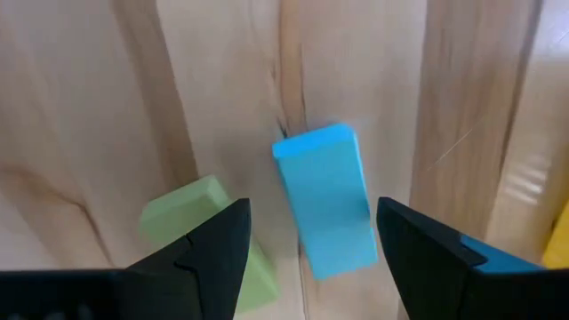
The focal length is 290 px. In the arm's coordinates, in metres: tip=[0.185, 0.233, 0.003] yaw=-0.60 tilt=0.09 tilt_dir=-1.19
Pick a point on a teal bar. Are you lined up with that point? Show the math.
Teal bar: at (328, 200)
Going straight down, the gripper lands at: (317, 204)
Offset right in the picture: about 0.004 m
Offset up in the picture: about 0.001 m
Picture right, in the arm's axes = (cos(yaw), sin(yaw)) = (cos(-0.60), sin(-0.60)) = (0.825, -0.565)
Picture up, in the arm's axes = (-sin(yaw), cos(yaw)) = (0.565, 0.825)
Move = offset right * picture right + offset up * picture up = 0.004 * (0.825, -0.565) + 0.001 * (0.565, 0.825) = (0.004, -0.001) m
Goal = tip + move = (0.185, 0.233) + (0.004, -0.001) = (0.189, 0.232) m
Distance to move = sqrt(0.004^2 + (-0.001)^2) = 0.004 m
Lined up (within 0.02 m)? 0.004 < 0.02, so yes
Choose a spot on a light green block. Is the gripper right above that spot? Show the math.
Light green block: at (188, 212)
Going straight down, the gripper lands at: (317, 204)
Offset right in the picture: about -0.048 m
Offset up in the picture: about 0.000 m
Picture right, in the arm's axes = (cos(yaw), sin(yaw)) = (cos(-0.60), sin(-0.60)) = (0.825, -0.565)
Picture up, in the arm's axes = (-sin(yaw), cos(yaw)) = (0.565, 0.825)
Move = offset right * picture right + offset up * picture up = -0.048 * (0.825, -0.565) + 0.000 * (0.565, 0.825) = (-0.040, 0.027) m
Goal = tip + move = (0.185, 0.233) + (-0.040, 0.027) = (0.145, 0.260) m
Distance to move = sqrt((-0.040)^2 + 0.027^2) = 0.048 m
Lined up (within 0.02 m)? 0.048 >= 0.02, so no
